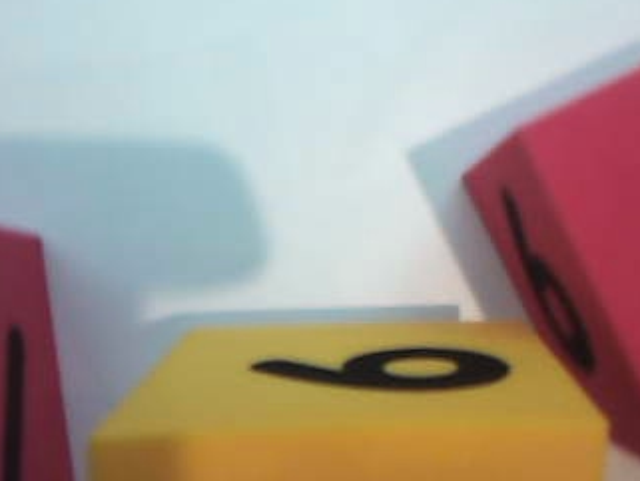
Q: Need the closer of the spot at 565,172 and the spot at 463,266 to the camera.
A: spot at 565,172
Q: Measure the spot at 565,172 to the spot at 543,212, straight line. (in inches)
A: 0.3
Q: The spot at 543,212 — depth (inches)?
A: 4.7
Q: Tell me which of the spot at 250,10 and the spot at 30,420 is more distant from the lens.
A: spot at 250,10
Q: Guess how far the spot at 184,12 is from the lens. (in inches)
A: 6.5
